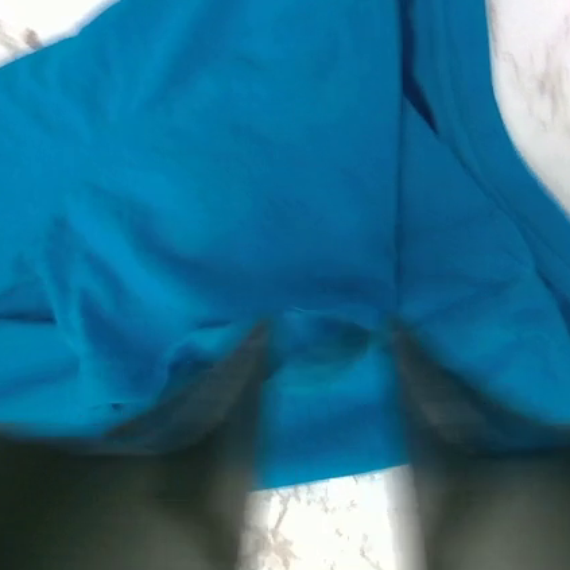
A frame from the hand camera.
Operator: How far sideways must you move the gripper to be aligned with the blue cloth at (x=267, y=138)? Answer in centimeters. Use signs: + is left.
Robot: +2.6
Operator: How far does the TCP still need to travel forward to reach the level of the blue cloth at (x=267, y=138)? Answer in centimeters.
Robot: 9.8
